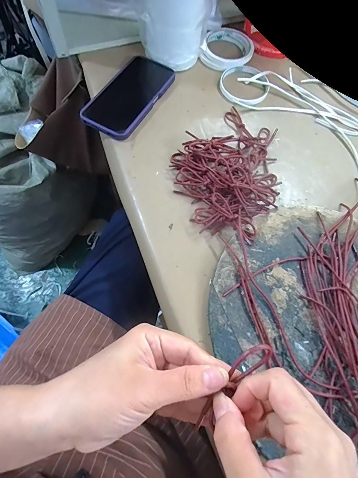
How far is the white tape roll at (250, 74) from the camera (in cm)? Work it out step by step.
Endpoints: (218, 86), (268, 86)
True span ≈ 8.3 cm
Span in pixels = 268 − 218 = 50 px
Focal length ≈ 270 px
Distance from the camera = focal length × true span / span in pixels = 270 × 8.3 / 50 = 44.8 cm
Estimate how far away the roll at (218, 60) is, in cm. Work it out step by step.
Endpoints: (200, 49), (254, 49)
True span ≈ 9.5 cm
Span in pixels = 254 − 200 = 54 px
Distance from the camera = focal length × true span / span in pixels = 270 × 9.5 / 54 = 47.5 cm
